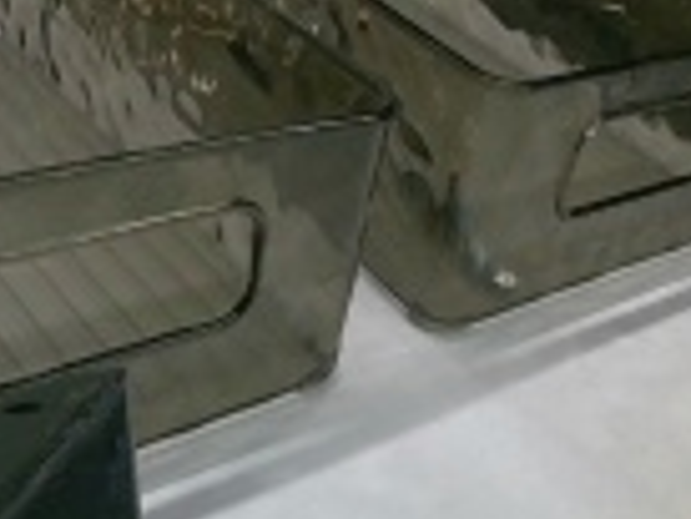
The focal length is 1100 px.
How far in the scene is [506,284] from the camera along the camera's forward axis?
301 millimetres

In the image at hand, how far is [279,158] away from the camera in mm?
222

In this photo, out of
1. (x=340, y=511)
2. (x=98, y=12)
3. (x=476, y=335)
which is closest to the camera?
(x=340, y=511)

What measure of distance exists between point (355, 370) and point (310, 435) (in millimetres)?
29

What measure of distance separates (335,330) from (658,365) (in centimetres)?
10.1

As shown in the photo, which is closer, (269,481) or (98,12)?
(269,481)

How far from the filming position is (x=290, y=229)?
235 mm

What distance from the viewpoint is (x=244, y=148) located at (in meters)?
0.215

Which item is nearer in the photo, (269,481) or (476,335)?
(269,481)

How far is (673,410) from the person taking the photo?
0.950 feet

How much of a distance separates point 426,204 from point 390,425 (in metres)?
0.059

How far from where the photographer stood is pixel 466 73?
0.855 ft

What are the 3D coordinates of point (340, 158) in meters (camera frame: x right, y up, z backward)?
(0.000, 0.021, -0.232)

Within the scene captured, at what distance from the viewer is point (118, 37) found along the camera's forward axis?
330 mm

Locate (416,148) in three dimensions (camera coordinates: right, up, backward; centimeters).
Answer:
(1.9, 2.8, -28.4)

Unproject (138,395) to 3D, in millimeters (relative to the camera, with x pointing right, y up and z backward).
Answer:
(-43, -29, -234)

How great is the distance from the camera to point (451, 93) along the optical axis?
26.6 cm

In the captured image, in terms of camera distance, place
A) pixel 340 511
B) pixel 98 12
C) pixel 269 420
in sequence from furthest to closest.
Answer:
pixel 98 12 > pixel 269 420 > pixel 340 511

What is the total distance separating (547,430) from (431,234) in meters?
0.060

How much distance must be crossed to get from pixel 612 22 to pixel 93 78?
191 mm

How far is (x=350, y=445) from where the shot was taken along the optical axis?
26.0 cm

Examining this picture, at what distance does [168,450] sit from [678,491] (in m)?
0.124
